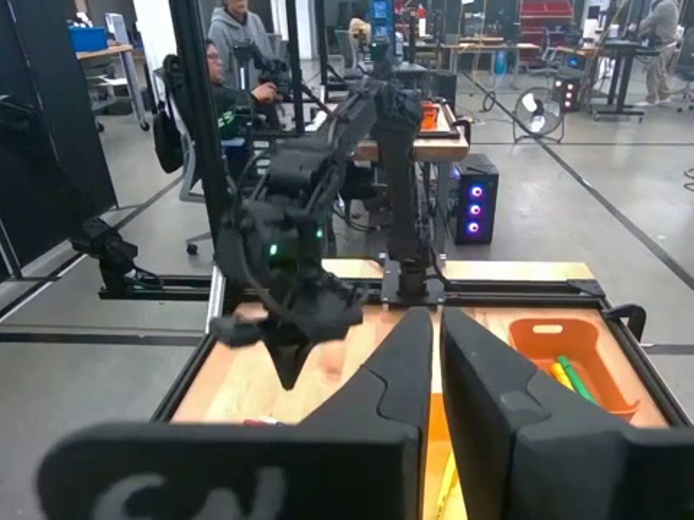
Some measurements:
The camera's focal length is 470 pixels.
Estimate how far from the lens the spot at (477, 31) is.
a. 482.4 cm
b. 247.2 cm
a
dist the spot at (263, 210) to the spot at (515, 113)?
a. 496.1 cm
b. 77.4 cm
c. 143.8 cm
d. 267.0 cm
a
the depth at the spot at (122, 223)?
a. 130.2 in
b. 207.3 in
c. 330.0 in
a
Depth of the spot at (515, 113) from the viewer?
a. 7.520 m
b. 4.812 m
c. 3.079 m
b
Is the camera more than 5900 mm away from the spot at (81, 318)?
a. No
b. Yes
a
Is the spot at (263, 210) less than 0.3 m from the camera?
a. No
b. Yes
a
